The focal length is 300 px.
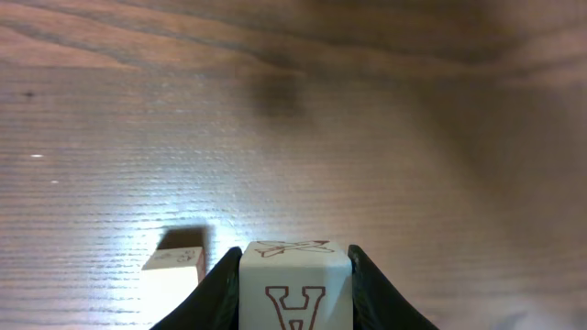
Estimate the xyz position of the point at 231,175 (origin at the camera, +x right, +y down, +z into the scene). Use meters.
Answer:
(-0.038, 0.008, 0.193)

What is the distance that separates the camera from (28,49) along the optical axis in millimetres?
167

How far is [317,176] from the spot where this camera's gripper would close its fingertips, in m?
0.111

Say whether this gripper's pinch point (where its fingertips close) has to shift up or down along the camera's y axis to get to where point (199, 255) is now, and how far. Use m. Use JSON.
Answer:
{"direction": "down", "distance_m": 0.022}

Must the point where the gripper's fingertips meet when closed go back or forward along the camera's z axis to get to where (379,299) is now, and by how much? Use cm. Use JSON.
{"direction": "back", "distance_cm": 3.2}

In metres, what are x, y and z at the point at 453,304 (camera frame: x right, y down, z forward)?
(0.127, 0.110, 0.230)

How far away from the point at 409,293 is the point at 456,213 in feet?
0.230

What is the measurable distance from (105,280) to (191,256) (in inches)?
2.45

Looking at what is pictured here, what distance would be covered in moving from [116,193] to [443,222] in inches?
8.90

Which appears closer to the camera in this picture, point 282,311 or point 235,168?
point 282,311

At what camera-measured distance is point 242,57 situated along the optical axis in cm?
18.5

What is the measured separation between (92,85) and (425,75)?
8.37 inches

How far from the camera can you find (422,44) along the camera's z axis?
20.1 centimetres

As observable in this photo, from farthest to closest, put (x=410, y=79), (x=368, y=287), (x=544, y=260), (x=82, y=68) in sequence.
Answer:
(x=544, y=260) > (x=410, y=79) > (x=82, y=68) > (x=368, y=287)

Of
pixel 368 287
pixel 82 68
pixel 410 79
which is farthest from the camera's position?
pixel 410 79

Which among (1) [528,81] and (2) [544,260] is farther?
(2) [544,260]

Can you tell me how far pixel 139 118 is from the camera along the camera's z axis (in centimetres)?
18.0

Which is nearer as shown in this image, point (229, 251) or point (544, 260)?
point (229, 251)

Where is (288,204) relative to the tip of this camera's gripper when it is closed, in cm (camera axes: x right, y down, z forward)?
(-0.1, -0.7, 10.6)

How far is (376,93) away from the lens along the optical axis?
7.90 inches

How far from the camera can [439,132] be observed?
0.692ft

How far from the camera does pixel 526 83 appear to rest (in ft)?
0.711

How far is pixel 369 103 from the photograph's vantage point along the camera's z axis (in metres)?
0.201

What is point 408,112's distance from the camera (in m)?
0.206

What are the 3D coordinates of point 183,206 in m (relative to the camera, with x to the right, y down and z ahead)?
(-0.069, 0.028, 0.191)

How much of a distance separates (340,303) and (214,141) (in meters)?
0.135

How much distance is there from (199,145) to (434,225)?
0.578 ft
